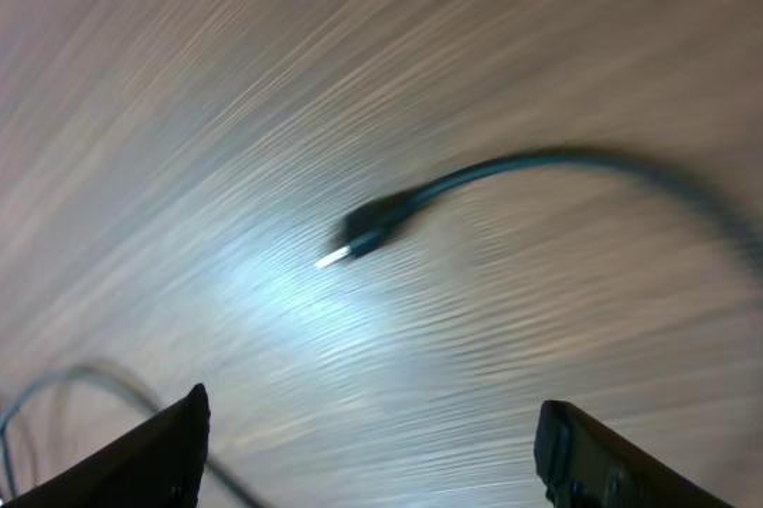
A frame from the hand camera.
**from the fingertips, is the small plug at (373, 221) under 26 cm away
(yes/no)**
yes

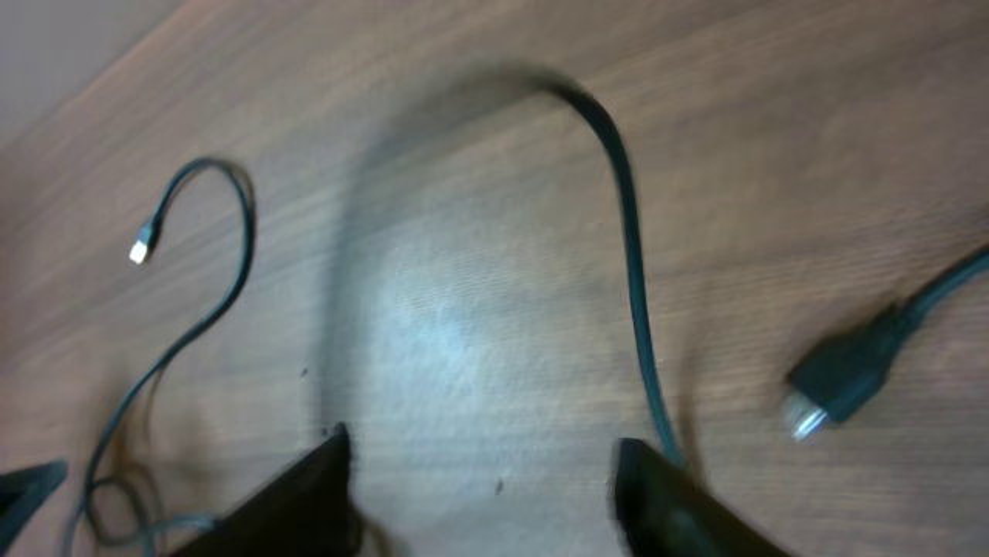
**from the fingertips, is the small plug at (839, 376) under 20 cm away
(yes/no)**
yes

